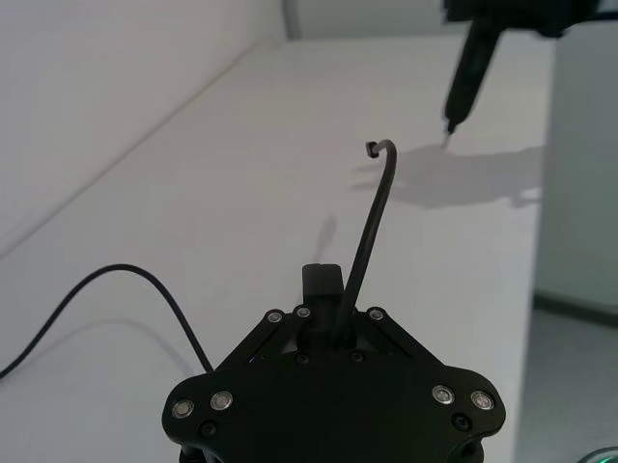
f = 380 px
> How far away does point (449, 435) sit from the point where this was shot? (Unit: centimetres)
9.0 cm
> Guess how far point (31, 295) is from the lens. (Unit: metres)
0.320 m
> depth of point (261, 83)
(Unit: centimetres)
65.4 cm
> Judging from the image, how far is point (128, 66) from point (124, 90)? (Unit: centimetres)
3.4 cm
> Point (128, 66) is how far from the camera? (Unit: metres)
0.503 m
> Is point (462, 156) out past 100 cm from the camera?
no
